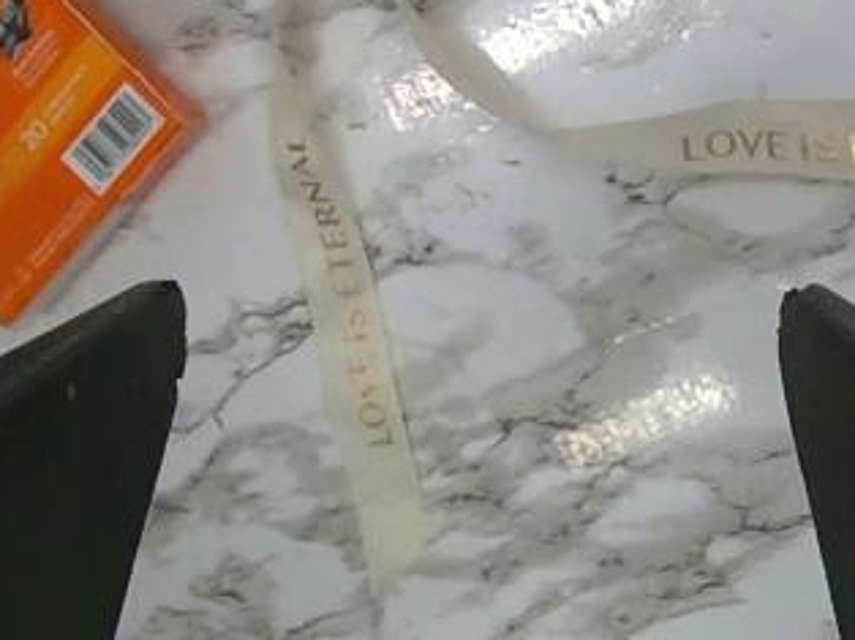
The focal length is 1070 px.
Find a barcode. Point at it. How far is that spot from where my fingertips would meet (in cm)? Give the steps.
Where the fingertips would meet: at (475, 308), depth ≈ 14.9 cm
Barcode: at (123, 126), depth ≈ 34.5 cm
Forward = object depth - fingertip depth = 34.5 - 14.9 = 19.6 cm
Right of the fingertips ≈ -12.3 cm
Down from the fingertips ≈ -3.4 cm
Total distance = √(forward² + right² + down²) = √(19.6² + (-12.3)² + (-3.4)²) = 23.4 cm
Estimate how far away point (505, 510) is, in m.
0.369
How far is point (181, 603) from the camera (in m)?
0.391
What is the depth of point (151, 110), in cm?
34.3
